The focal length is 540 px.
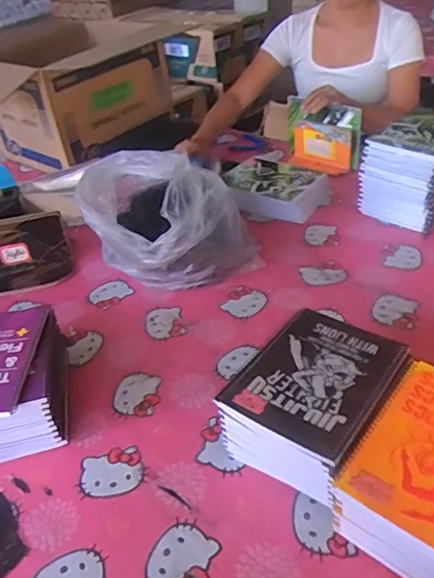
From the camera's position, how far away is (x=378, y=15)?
1.513 metres

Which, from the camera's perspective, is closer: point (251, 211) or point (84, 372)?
point (84, 372)

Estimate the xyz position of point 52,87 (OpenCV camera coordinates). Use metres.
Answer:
(-0.426, -0.520, 1.365)

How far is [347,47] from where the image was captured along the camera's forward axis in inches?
62.35

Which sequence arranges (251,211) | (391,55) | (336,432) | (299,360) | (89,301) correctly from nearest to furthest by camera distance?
(336,432) < (299,360) < (89,301) < (251,211) < (391,55)

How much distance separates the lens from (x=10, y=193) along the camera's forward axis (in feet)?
4.100

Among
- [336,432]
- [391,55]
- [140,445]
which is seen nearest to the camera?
[336,432]

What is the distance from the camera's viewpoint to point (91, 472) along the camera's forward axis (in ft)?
2.344

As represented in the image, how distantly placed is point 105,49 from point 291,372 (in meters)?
1.117

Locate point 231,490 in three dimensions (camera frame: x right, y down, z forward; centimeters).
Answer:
(1.8, 24.7, 66.9)

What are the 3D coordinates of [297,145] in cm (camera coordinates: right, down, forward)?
(20.7, -36.9, 137.4)

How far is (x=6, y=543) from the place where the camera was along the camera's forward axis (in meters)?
0.651

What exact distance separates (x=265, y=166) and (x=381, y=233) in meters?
0.331

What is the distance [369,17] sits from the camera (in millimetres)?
1540

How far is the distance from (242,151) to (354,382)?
1.004 meters

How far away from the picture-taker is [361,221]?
112.7 cm

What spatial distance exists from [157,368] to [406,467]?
0.417m

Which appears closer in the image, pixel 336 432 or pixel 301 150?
pixel 336 432

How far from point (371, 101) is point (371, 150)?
526mm

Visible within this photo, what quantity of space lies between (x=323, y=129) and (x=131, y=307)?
2.233ft

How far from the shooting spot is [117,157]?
1.073 meters

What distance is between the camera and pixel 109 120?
1.513 m

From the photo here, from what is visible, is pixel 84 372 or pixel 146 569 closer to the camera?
pixel 146 569
